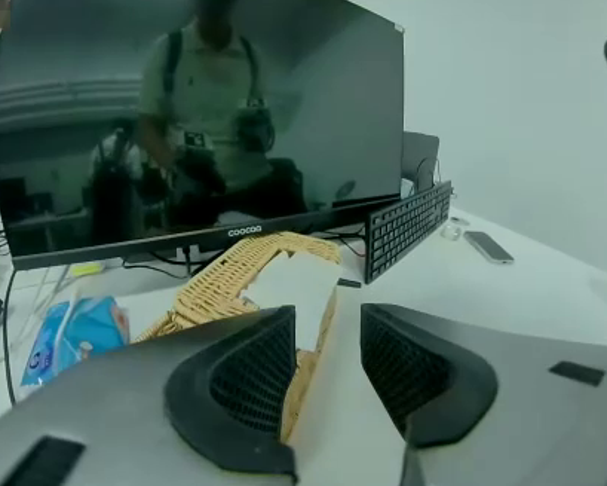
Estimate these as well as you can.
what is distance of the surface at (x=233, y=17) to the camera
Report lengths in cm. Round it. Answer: about 18 centimetres
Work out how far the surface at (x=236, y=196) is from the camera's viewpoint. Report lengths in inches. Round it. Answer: about 11 inches
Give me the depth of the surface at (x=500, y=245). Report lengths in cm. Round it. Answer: about 48 centimetres
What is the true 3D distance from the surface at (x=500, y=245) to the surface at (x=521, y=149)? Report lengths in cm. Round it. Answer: about 33 centimetres
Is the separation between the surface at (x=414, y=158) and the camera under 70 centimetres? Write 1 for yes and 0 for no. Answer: 1
